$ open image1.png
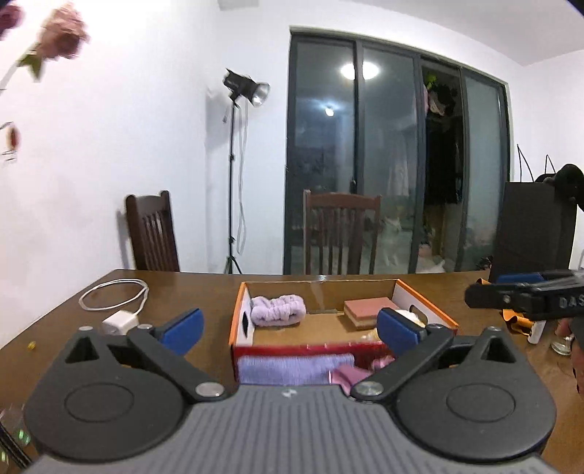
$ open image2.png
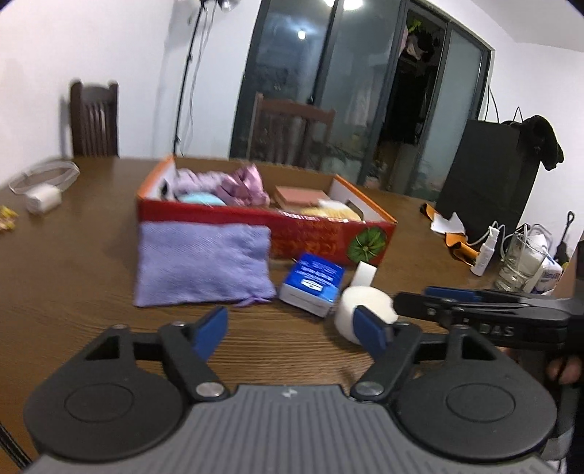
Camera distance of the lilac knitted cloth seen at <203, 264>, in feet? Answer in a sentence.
The depth is 0.8 feet.
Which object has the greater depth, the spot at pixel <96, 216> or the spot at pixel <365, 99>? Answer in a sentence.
The spot at pixel <365, 99> is farther.
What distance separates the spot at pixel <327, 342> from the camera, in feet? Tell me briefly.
0.8 feet from the camera.
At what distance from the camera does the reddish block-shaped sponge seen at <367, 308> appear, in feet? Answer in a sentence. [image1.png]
It's about 1.6 feet away.
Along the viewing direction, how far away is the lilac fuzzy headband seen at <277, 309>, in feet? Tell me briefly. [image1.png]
Close to 1.6 feet.
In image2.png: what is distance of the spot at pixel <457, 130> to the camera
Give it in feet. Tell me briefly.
Approximately 7.4 feet.
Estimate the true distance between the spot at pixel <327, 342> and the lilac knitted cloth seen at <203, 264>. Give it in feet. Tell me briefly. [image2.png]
Close to 0.4 feet.
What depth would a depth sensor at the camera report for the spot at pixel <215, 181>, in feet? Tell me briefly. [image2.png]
1.5 feet.
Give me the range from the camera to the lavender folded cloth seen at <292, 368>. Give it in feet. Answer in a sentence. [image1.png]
That's 1.0 feet.
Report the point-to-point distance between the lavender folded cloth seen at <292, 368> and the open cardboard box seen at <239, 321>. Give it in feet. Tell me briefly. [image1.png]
Approximately 0.4 feet.
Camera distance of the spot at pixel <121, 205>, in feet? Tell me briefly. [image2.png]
About 1.3 feet from the camera.
